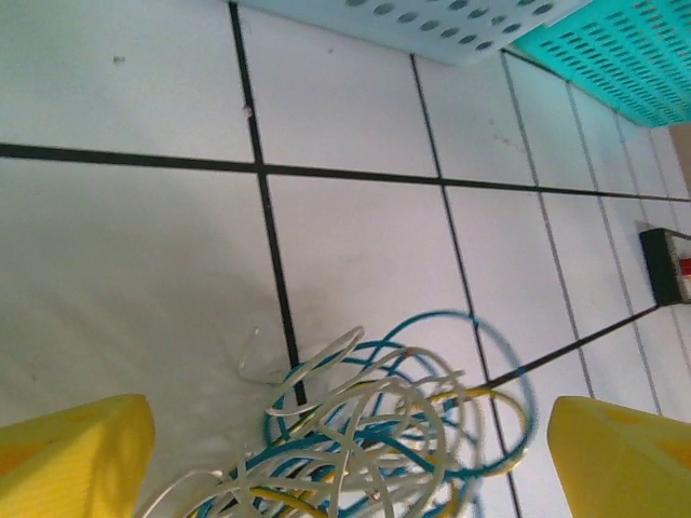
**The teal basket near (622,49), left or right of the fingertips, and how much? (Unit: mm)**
Right by 186 mm

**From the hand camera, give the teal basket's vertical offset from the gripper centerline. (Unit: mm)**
Up by 74 mm

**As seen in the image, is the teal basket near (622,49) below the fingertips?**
No

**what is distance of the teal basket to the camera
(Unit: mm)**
Approximately 286 mm

